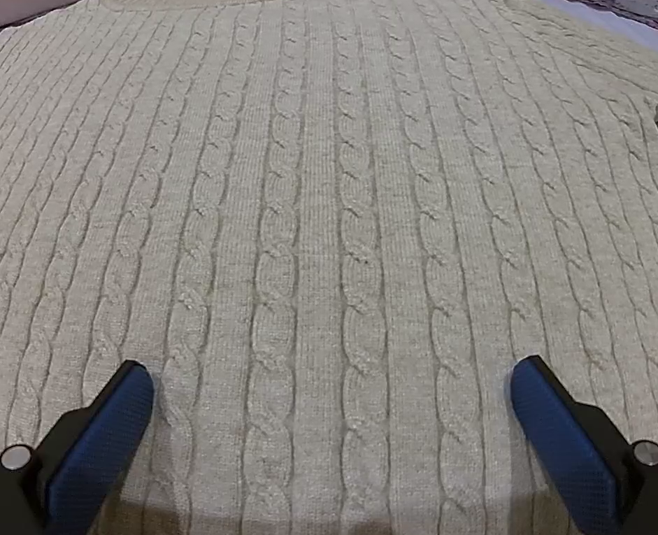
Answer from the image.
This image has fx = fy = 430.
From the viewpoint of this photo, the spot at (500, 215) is 151 mm away.
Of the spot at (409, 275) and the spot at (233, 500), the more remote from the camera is the spot at (409, 275).
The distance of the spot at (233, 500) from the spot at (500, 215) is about 131 mm.
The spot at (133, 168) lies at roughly 164 mm from the camera.
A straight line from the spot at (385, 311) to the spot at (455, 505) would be 62 mm long.
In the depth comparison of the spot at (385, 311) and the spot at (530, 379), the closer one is the spot at (530, 379).
